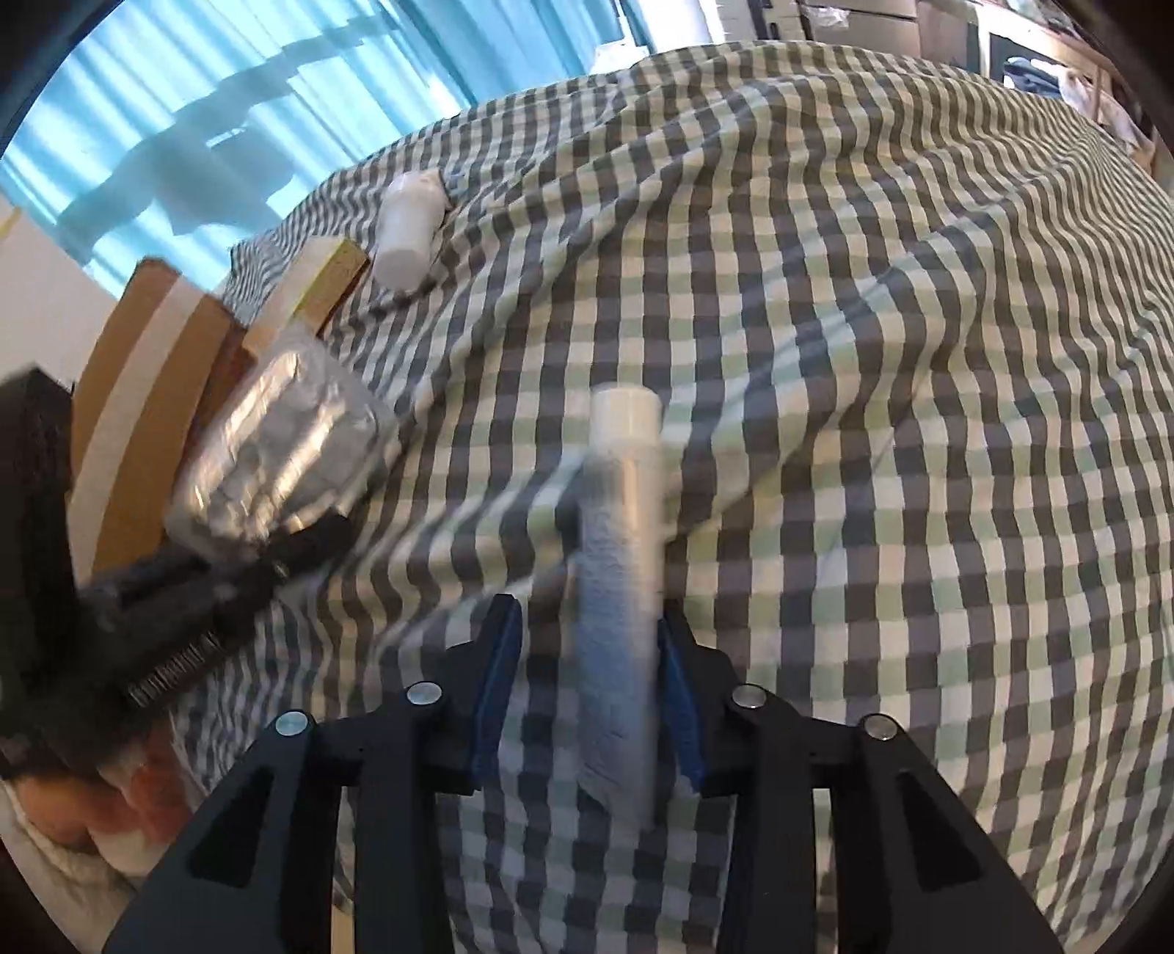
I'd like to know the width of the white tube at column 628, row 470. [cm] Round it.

2

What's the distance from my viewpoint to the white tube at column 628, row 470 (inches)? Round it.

4

